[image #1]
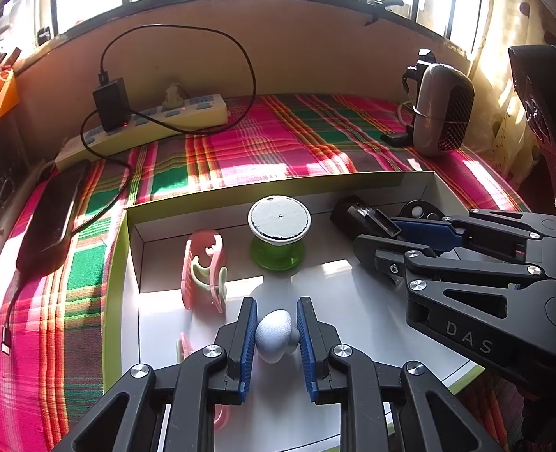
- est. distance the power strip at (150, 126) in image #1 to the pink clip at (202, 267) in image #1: 22.8 centimeters
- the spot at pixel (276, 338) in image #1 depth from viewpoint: 9.3 centimeters
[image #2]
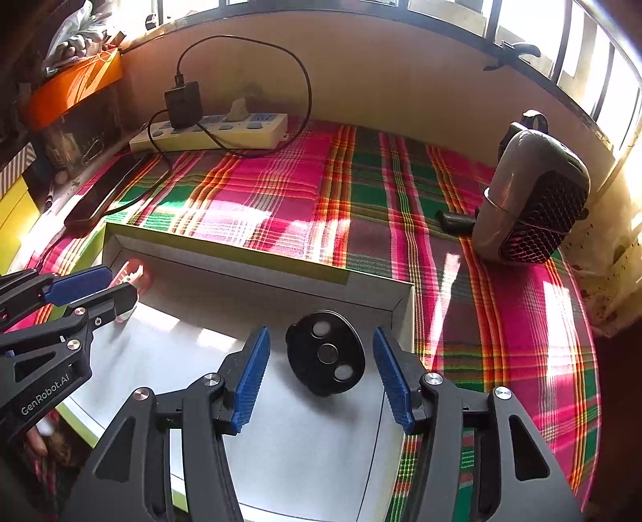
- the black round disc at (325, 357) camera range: 12.2 centimeters
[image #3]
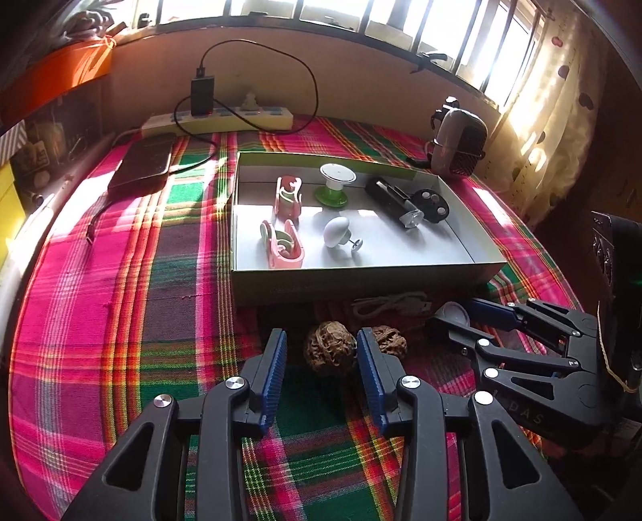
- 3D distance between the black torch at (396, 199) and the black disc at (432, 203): 5.2 centimeters
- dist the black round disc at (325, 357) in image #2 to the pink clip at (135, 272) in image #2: 14.4 centimeters
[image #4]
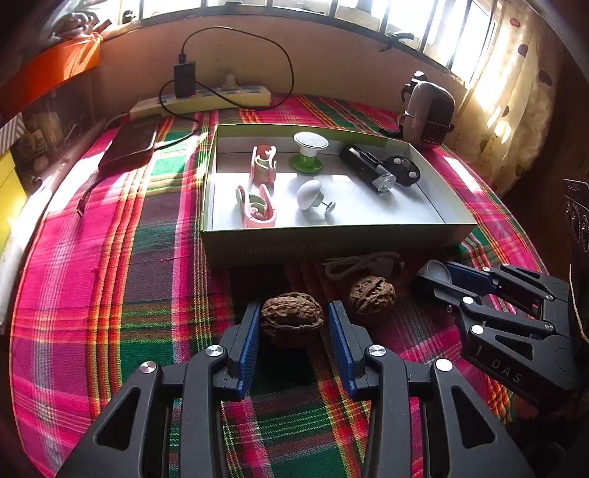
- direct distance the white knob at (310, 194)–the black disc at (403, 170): 13.9 centimeters
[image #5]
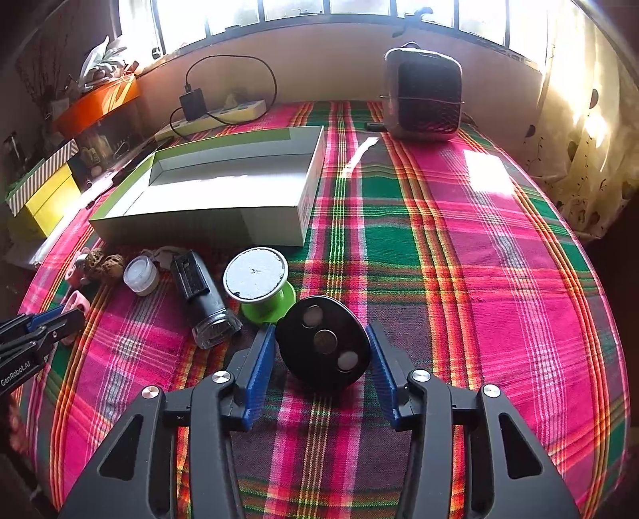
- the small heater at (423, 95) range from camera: 23.1 centimeters
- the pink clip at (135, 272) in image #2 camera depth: 14.2 centimeters
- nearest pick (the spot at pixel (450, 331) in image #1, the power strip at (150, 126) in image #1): the spot at pixel (450, 331) in image #1
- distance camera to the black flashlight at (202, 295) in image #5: 12.6 centimeters
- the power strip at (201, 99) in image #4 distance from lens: 29.6 centimeters
